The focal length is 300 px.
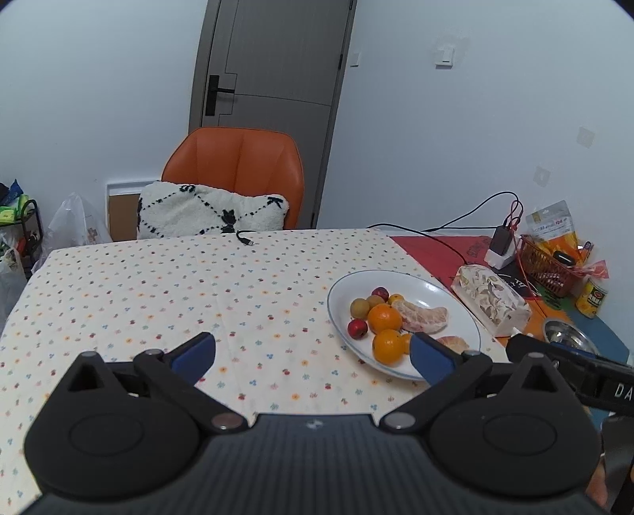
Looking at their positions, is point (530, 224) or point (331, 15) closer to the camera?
point (530, 224)

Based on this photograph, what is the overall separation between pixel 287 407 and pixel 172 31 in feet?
5.838

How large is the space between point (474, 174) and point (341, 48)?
4.105 feet

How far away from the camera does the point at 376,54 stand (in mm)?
1284

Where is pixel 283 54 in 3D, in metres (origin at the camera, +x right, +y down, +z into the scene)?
(-0.176, -1.225, 1.393)

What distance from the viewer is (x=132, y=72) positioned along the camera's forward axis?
1.107m

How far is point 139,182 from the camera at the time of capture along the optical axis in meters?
1.432

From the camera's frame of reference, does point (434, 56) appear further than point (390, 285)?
Yes

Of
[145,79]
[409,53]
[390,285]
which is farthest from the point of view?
[145,79]

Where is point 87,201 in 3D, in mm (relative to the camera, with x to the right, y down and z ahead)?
(-1221, -341, 1220)

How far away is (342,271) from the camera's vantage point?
0.499m

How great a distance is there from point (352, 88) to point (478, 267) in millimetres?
1498

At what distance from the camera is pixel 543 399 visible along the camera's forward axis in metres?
0.054

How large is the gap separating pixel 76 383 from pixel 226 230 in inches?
32.40

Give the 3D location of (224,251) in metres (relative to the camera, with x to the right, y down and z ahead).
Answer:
(-0.157, -0.024, 0.500)

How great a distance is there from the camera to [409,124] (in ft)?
3.862

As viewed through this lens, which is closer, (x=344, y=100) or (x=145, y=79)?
(x=145, y=79)

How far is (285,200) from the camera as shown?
0.905m

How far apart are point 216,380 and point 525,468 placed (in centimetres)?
28.7

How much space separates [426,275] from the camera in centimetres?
52.6

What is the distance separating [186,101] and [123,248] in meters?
1.299

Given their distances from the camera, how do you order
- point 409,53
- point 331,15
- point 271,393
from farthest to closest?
point 331,15 → point 409,53 → point 271,393

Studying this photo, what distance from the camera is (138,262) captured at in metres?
0.420
